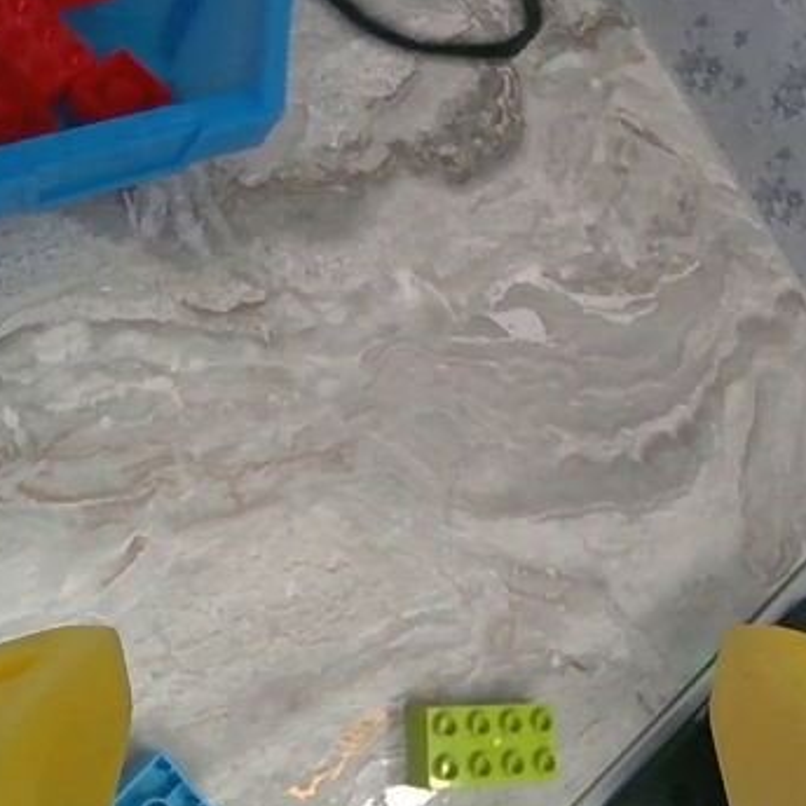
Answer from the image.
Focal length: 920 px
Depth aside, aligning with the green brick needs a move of one inch to the right and ten inches down.
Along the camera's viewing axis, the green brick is fifteen inches out.
